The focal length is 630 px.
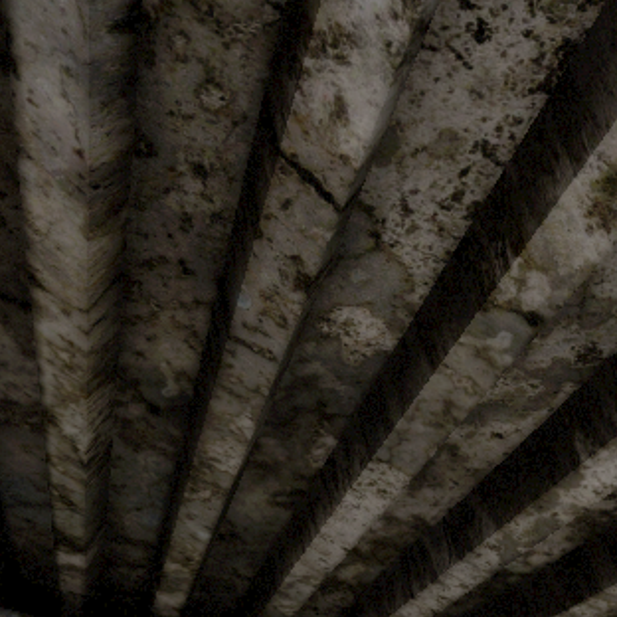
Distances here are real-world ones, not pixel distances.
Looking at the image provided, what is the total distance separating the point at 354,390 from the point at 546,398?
54 centimetres

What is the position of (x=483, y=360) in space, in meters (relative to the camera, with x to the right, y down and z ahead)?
(0.41, 0.14, 1.62)

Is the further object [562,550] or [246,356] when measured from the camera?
[562,550]

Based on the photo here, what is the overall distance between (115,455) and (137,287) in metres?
0.94

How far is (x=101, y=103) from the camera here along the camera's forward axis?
1.25m

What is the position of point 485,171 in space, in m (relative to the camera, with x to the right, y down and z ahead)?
(0.35, -0.27, 1.46)

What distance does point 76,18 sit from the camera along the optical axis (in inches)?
43.4

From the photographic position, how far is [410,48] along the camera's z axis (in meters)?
1.18

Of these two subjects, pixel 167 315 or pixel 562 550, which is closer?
pixel 167 315

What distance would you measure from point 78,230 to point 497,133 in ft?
2.96

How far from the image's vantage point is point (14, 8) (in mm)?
1093

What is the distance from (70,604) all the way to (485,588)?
2179 millimetres

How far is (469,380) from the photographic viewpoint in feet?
5.49

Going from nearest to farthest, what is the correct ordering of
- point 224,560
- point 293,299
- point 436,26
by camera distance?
point 436,26 → point 293,299 → point 224,560

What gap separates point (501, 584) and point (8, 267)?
243 cm

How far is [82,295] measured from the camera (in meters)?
1.55

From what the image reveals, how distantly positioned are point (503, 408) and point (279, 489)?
0.91m

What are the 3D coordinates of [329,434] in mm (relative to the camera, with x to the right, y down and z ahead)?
(59, 435, 2159)

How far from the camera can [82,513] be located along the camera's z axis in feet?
7.88

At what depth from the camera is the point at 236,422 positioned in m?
1.87

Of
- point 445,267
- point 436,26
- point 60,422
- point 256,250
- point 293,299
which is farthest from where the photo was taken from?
point 60,422

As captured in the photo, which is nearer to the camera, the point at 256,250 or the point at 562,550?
the point at 256,250

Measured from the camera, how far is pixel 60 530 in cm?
255
